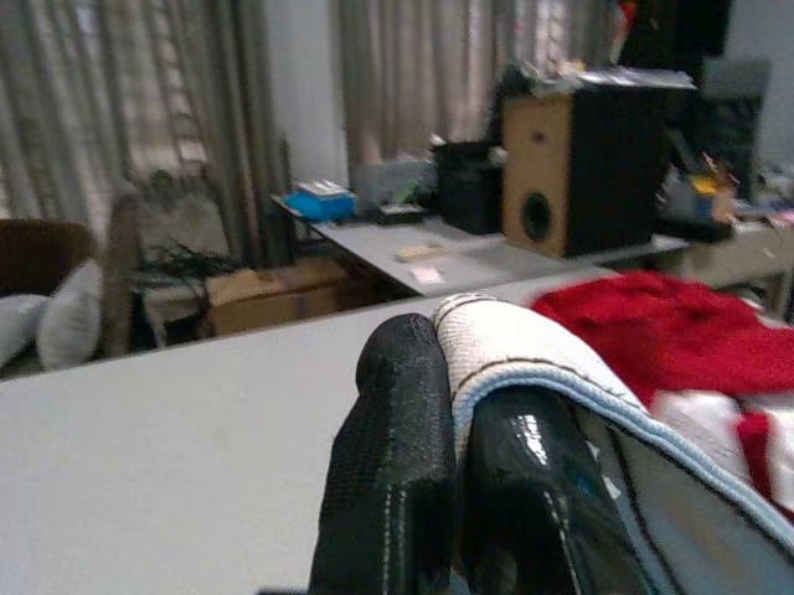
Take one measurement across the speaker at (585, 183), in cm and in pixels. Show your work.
Physical size ≈ 29.0 cm
Edge pixels: (585, 91), (585, 253)
Apparent size = 253 - 91 = 162 px
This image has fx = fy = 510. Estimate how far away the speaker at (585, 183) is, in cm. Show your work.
Depth = focal length * physical size / apparent size = 510 * 29.0 / 162 = 91.3 cm
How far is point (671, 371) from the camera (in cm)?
41.1
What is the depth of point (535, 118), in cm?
97.8
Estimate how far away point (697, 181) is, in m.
1.113
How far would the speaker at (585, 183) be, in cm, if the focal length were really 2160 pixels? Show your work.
Depth = focal length * physical size / apparent size = 2160 * 29.0 / 162 = 386.7 cm
